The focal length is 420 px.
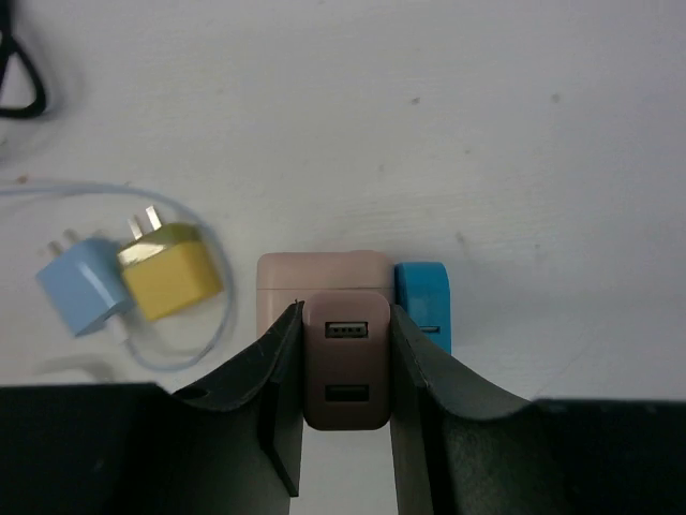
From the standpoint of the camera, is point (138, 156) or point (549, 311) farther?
point (138, 156)

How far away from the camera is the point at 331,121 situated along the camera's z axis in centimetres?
24.0

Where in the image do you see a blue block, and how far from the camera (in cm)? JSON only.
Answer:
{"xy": [423, 311], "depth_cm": 15.8}

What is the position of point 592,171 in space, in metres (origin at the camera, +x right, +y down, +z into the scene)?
(0.131, -0.050, 0.227)

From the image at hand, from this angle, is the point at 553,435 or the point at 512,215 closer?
the point at 553,435

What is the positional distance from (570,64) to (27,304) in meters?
0.352

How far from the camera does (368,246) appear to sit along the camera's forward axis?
240 mm

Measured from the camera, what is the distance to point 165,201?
0.826 feet

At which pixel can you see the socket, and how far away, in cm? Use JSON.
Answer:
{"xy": [347, 363], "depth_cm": 11.1}

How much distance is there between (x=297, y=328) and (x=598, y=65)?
8.70 inches

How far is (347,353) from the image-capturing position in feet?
0.368

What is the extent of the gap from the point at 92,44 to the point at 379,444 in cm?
30.3

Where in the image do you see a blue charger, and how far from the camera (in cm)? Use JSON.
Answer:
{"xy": [77, 298], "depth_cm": 23.1}

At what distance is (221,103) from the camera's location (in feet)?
0.810

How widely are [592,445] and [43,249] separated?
313 mm

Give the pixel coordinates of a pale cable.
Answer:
(210,348)

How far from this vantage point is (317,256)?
0.166 meters

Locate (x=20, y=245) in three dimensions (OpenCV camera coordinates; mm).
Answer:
(-209, -12, 262)

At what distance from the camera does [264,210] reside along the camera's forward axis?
246 millimetres

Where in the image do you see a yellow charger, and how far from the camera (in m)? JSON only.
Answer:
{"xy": [172, 277], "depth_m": 0.225}

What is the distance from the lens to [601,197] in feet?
0.743

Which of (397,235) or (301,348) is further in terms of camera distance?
(397,235)
